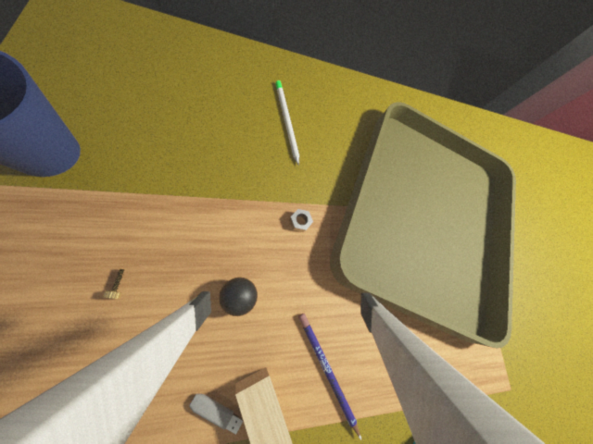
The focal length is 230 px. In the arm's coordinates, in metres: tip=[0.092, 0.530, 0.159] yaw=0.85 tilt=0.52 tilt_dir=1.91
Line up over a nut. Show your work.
Nut: at (304, 216)
Spot straight below the gripper: (260, 296)
Offset right in the picture ≈ 0.052 m
Offset up in the picture ≈ 0.102 m
Picture right, in the arm's axes = (cos(yaw), sin(yaw)) = (cos(0.85), sin(0.85)) = (0.660, 0.751)
Picture up, in the arm's axes = (-sin(yaw), cos(yaw)) = (-0.751, 0.660)
Move = offset right × picture right + offset up × picture up = 0.052 × (0.660, 0.751) + 0.102 × (-0.751, 0.660) = (-0.042, 0.106) m
New position = tip + move = (0.092, 0.530) + (-0.042, 0.106) = (0.050, 0.636) m
Distance to move = √((-0.042)² + 0.106²) = 0.114 m
Lined up before the move (within 0.02 m)? 0.114 ≥ 0.02, so no
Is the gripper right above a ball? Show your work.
Ball: at (238, 296)
Spot straight below the gripper: (260, 296)
Offset right in the picture ≈ -0.025 m
Offset up in the picture ≈ 0.002 m
Picture right, in the arm's axes = (cos(yaw), sin(yaw)) = (cos(0.85), sin(0.85)) = (0.660, 0.751)
Picture up, in the arm's axes = (-sin(yaw), cos(yaw)) = (-0.751, 0.660)
Move = offset right × picture right + offset up × picture up = -0.025 × (0.660, 0.751) + 0.002 × (-0.751, 0.660) = (-0.018, -0.017) m
New position = tip + move = (0.092, 0.530) + (-0.018, -0.017) = (0.074, 0.513) m
Distance to move = √((-0.018)² + (-0.017)²) = 0.025 m
Lined up (within 0.02 m)? 0.025 ≥ 0.02, so no
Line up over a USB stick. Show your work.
USB stick: at (216, 413)
Spot straight below the gripper: (260, 296)
Offset right in the picture ≈ -0.037 m
Offset up in the picture ≈ -0.106 m
Picture right, in the arm's axes = (cos(yaw), sin(yaw)) = (cos(0.85), sin(0.85)) = (0.660, 0.751)
Picture up, in the arm's axes = (-sin(yaw), cos(yaw)) = (-0.751, 0.660)
Move = offset right × picture right + offset up × picture up = -0.037 × (0.660, 0.751) + (-0.106) × (-0.751, 0.660) = (0.055, -0.098) m
New position = tip + move = (0.092, 0.530) + (0.055, -0.098) = (0.147, 0.432) m
Distance to move = √(0.055² + (-0.098)²) = 0.112 m
Lined up before the move (within 0.02 m)? 0.112 ≥ 0.02, so no
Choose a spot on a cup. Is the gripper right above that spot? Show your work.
Cup: at (31, 126)
Spot straight below the gripper: (260, 296)
Offset right in the picture ≈ -0.208 m
Offset up in the picture ≈ 0.141 m
Picture right, in the arm's axes = (cos(yaw), sin(yaw)) = (cos(0.85), sin(0.85)) = (0.660, 0.751)
Picture up, in the arm's axes = (-sin(yaw), cos(yaw)) = (-0.751, 0.660)
Move = offset right × picture right + offset up × picture up = -0.208 × (0.660, 0.751) + 0.141 × (-0.751, 0.660) = (-0.243, -0.063) m
New position = tip + move = (0.092, 0.530) + (-0.243, -0.063) = (-0.151, 0.467) m
Distance to move = √((-0.243)² + (-0.063)²) = 0.251 m
Lined up (within 0.02 m)? 0.251 ≥ 0.02, so no
